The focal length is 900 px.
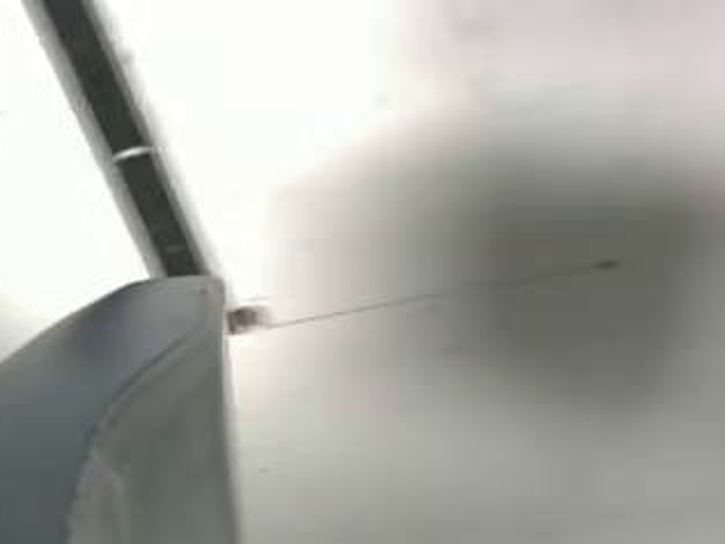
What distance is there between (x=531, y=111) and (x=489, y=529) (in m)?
0.155

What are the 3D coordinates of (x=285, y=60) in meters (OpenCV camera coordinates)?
(-0.022, -0.057, 0.252)

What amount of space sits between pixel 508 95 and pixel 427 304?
68 mm

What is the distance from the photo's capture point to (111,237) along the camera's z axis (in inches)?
11.18

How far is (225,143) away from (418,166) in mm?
56

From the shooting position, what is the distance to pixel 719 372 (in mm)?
287

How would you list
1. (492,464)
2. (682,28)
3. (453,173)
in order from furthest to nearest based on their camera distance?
(492,464) > (453,173) > (682,28)

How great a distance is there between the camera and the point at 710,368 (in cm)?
28.7

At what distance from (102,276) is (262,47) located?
95 millimetres

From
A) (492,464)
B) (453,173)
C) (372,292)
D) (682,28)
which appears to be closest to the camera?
(682,28)

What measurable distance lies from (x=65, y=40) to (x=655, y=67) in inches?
6.21

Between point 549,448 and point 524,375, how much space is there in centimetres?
3.1

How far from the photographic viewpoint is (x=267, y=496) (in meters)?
0.332

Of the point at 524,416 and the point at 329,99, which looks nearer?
the point at 329,99

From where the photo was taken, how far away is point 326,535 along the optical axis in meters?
0.340

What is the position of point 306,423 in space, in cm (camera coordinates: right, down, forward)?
(-2.0, 5.3, 31.3)

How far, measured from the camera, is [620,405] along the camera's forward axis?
0.296 metres

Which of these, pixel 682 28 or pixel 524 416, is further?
pixel 524 416

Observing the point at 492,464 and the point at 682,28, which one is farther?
the point at 492,464

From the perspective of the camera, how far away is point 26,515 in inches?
2.88

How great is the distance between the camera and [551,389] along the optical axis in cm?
29.6

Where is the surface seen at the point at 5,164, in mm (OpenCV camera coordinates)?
(-112, -35, 274)

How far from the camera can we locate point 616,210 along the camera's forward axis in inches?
10.43
